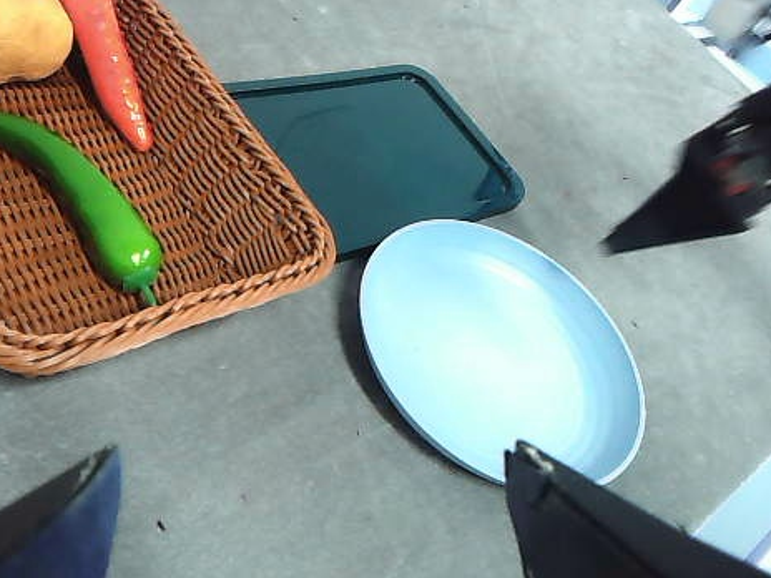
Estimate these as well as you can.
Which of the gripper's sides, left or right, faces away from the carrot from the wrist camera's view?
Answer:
right
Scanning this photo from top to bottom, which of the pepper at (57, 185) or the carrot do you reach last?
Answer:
the pepper
